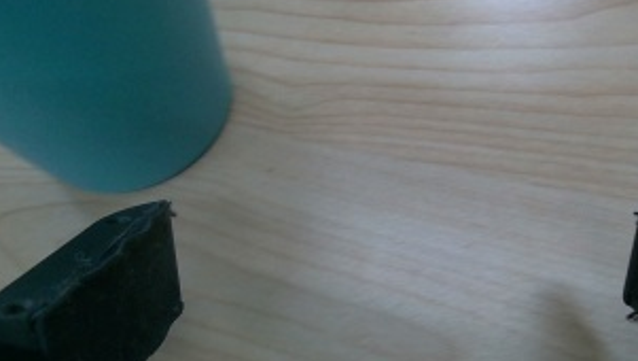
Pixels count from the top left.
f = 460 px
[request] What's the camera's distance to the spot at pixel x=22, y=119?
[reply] ~100 millimeters
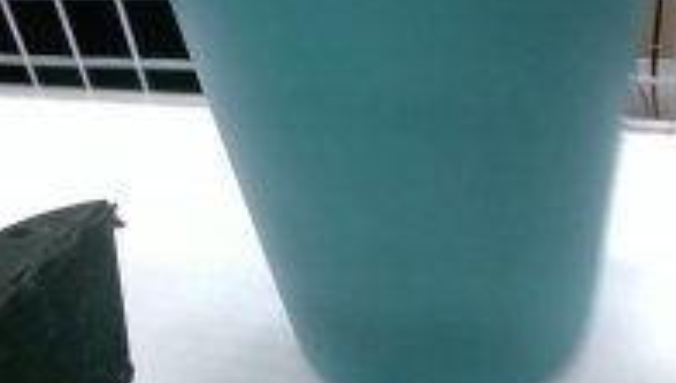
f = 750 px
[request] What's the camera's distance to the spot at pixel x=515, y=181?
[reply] ~102 millimeters
